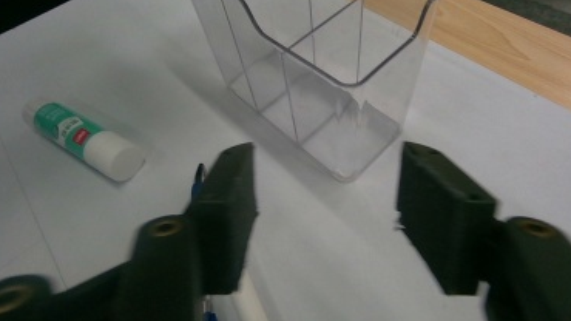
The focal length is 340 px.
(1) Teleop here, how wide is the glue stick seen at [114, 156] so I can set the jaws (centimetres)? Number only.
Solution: 2.4
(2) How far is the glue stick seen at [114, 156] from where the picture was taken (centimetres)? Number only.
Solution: 20.7
